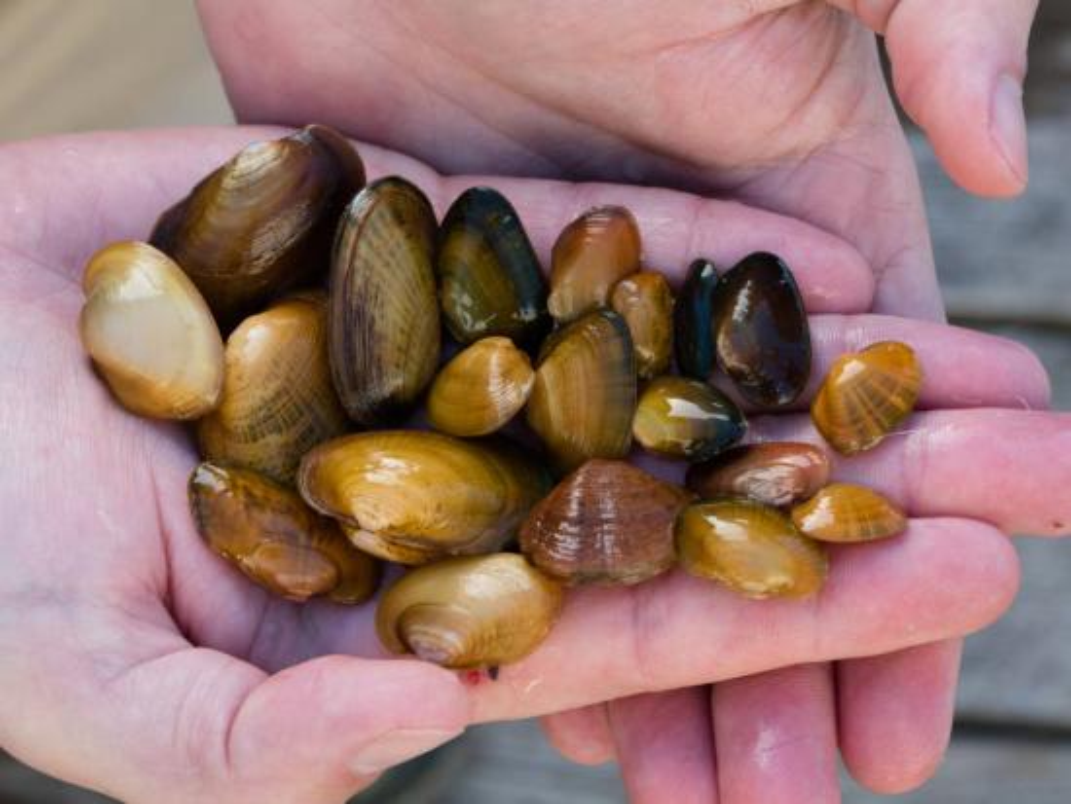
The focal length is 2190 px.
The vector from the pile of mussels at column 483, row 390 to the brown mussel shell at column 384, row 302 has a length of 21 mm.
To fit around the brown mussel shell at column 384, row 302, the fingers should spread 16 mm.
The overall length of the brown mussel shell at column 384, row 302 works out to 37 mm.
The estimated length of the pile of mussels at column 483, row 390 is 123 mm.
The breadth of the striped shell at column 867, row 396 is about 13 mm.
